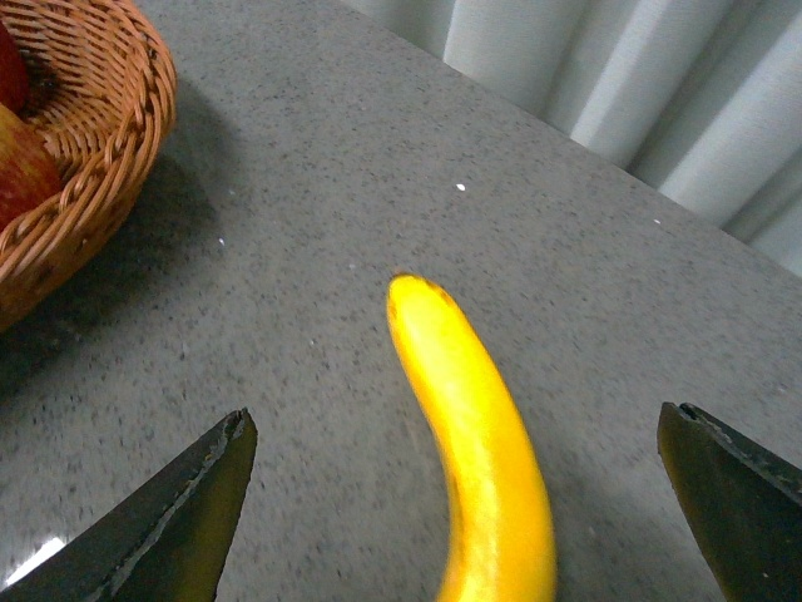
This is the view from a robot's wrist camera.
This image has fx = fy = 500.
Question: Which direction of camera yaw, left or right, would take the oval woven wicker basket located at column 102, row 107 farther from the middle of the image?
Answer: right

Question: Would panning the wrist camera slightly left bring the oval woven wicker basket located at column 102, row 107 nearer the image centre?
Answer: yes

